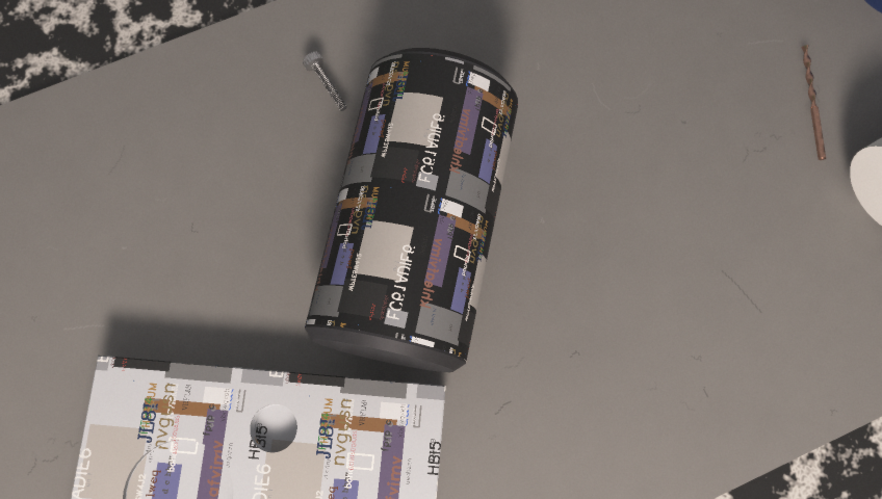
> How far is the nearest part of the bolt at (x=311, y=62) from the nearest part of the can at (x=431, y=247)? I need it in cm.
2.0
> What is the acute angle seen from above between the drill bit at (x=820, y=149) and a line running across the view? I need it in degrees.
88
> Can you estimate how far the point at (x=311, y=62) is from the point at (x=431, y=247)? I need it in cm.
13.1
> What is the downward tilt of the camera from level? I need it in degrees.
77
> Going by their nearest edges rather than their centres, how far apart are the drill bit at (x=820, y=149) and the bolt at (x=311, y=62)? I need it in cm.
22.3
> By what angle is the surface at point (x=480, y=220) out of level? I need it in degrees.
55
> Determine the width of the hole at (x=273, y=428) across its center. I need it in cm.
2.0
